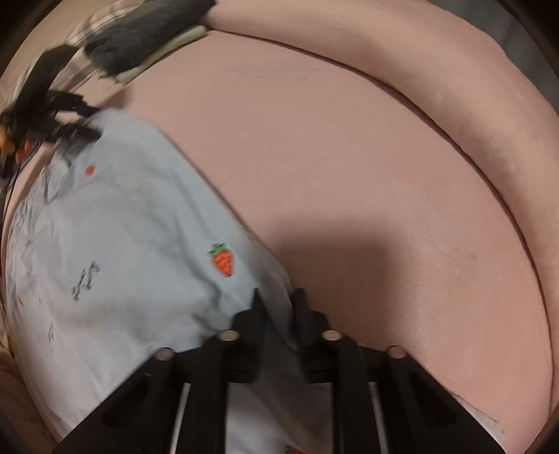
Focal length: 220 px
Input: Estimate how far from the lens the point at (285, 181) is. Reply in plain English.
Output: In camera coordinates, the point at (285, 181) has a depth of 12.8cm.
Input: Estimate how far from the lens the point at (460, 268) is. Reply in plain English.
Output: In camera coordinates, the point at (460, 268) has a depth of 10.4cm.
Input: Estimate how far from the lens the point at (419, 103) is. Reply in plain English.
Output: In camera coordinates, the point at (419, 103) has a depth of 15.5cm.
Input: Estimate how far from the lens the point at (115, 240) is. Reply in plain English.
Output: In camera coordinates, the point at (115, 240) has a depth of 12.0cm.
Input: Estimate how far from the lens the point at (343, 166) is. Reply in plain English.
Output: In camera coordinates, the point at (343, 166) has a depth of 12.8cm.
Input: Estimate how far from the lens the point at (413, 158) is. Reply in plain English.
Output: In camera coordinates, the point at (413, 158) has a depth of 13.3cm.
Input: How far off is the point at (293, 207) from whoever took this picture? Reply in plain English.
Output: The camera sees the point at (293, 207) at a depth of 12.2cm.
